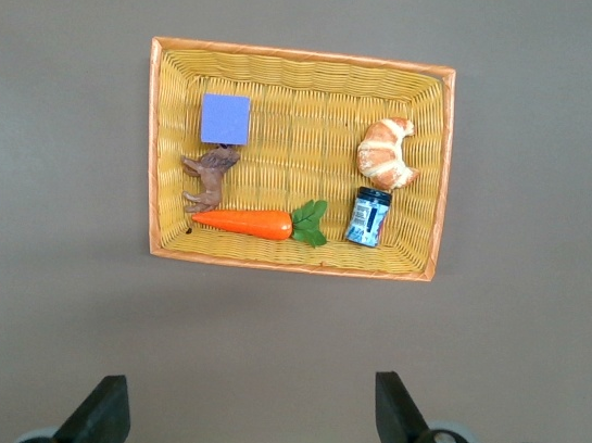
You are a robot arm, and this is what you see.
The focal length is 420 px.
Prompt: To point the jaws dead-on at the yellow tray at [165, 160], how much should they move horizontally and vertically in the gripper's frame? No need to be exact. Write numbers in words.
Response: fourteen centimetres left and ten centimetres up

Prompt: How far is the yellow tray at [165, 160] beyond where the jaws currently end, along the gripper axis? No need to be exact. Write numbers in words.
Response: forty-one centimetres

